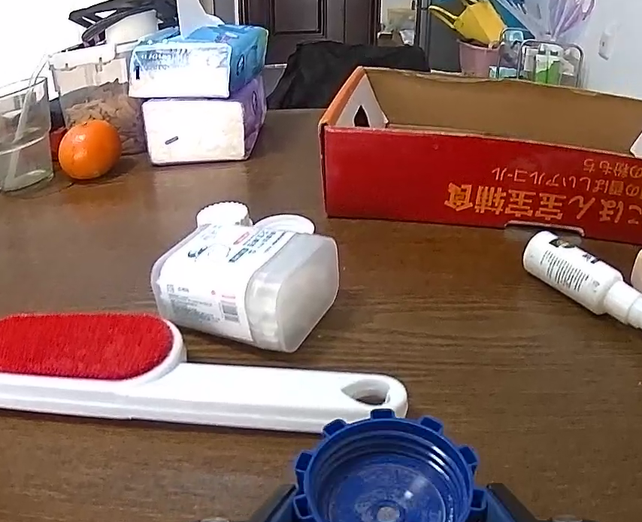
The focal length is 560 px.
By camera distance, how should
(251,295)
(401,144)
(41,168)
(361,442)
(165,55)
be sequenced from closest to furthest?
(361,442) < (251,295) < (401,144) < (165,55) < (41,168)

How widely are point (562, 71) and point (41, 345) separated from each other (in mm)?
2050

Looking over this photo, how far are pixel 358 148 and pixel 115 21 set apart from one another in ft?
1.12

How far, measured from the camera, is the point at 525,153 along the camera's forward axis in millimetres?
363

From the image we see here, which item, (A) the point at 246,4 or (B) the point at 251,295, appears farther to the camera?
(A) the point at 246,4

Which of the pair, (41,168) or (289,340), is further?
(41,168)

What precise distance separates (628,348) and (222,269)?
8.82 inches

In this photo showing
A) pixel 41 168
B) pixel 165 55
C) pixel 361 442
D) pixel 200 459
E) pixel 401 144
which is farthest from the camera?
pixel 41 168

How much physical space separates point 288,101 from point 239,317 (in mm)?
1633

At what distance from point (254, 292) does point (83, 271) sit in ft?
0.58

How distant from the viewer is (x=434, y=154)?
0.38 metres

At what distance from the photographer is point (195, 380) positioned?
24.3cm

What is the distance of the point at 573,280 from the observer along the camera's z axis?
308mm

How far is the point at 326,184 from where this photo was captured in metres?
0.41

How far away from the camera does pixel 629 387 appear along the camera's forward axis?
0.25m

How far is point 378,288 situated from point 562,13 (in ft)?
7.55

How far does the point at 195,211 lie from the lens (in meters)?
0.45

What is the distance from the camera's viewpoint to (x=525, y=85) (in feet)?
1.80

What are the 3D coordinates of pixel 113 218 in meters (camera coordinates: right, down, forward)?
(-0.173, -0.040, 0.448)

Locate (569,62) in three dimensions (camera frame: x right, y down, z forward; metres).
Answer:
(0.889, -0.776, 1.873)

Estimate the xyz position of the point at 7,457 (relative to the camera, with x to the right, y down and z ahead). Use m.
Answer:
(-0.157, 0.087, 0.232)

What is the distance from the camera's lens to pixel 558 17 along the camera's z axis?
7.045ft

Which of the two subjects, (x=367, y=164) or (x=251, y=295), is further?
(x=367, y=164)
